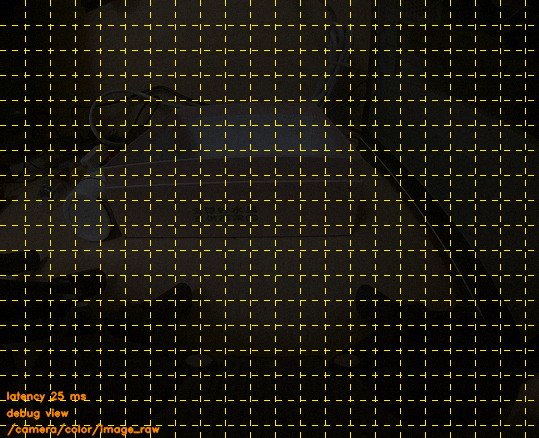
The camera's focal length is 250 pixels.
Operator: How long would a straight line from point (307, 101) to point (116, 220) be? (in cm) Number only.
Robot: 32.3
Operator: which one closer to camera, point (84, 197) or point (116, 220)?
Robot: point (84, 197)
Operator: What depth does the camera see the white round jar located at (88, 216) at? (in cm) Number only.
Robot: 18.3
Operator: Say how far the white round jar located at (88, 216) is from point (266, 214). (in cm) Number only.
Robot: 16.3
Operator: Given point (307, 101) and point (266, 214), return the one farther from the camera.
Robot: point (307, 101)
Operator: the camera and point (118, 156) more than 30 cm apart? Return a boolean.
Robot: false
